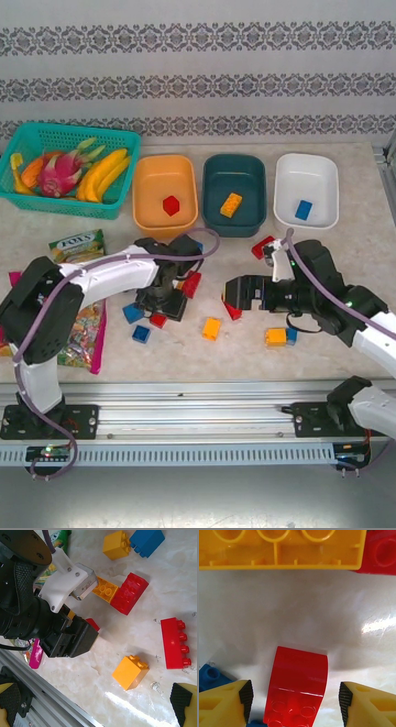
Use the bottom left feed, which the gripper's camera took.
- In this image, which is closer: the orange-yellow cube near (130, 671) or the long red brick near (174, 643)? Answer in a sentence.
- The orange-yellow cube near (130, 671) and the long red brick near (174, 643) differ in depth, and the closer of them is the long red brick.
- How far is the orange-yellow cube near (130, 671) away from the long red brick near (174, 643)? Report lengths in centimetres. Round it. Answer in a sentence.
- distance from the orange-yellow cube near (130, 671) to the long red brick near (174, 643) is roughly 7cm
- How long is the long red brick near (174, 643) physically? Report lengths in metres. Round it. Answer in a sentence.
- Physically, the long red brick near (174, 643) is about 0.06m in length.
